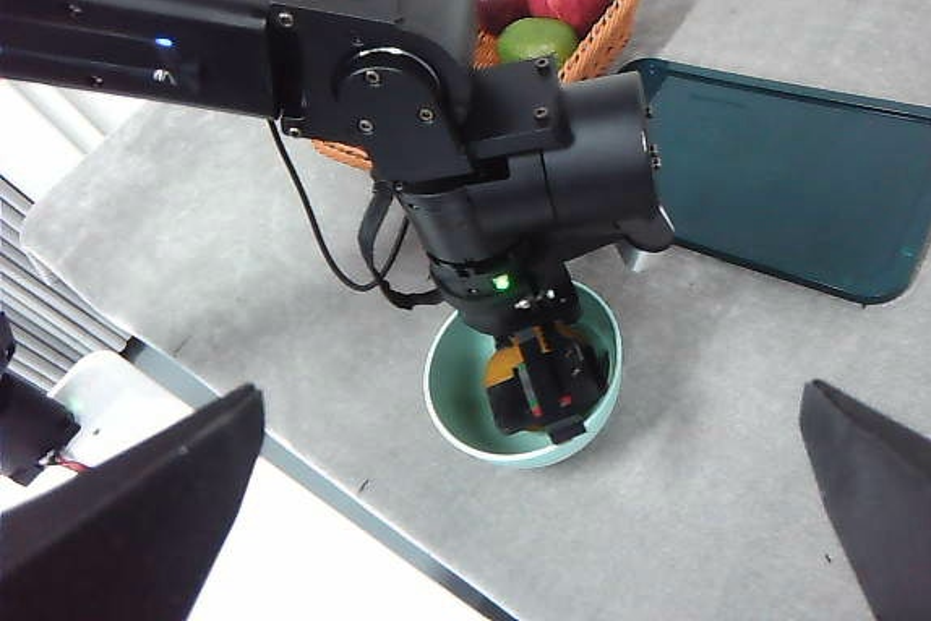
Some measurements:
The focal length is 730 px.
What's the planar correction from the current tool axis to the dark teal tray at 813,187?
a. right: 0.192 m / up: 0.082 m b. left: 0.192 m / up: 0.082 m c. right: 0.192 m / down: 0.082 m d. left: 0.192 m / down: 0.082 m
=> c
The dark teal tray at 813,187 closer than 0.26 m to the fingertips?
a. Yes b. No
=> b
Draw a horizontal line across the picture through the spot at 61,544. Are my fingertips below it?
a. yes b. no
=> b
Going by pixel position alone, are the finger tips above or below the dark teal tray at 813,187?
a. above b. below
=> b
